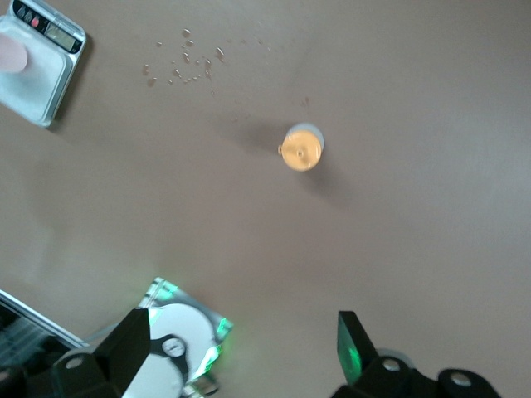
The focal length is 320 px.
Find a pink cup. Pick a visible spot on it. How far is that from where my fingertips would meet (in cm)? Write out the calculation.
Where the fingertips would meet: pixel (246, 317), depth ≈ 16.4 cm
Pink cup: pixel (13, 54), depth ≈ 54.0 cm
Forward = object depth - fingertip depth = 54.0 - 16.4 = 37.6 cm
Right of the fingertips ≈ -41.9 cm
Down from the fingertips ≈ -30.7 cm
Total distance = sqrt(forward^2 + right^2 + down^2) = sqrt(37.6^2 + (-41.9)^2 + (-30.7)^2) = 64.1 cm
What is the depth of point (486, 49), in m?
0.512
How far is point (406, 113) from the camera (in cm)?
55.0
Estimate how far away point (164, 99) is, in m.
0.597
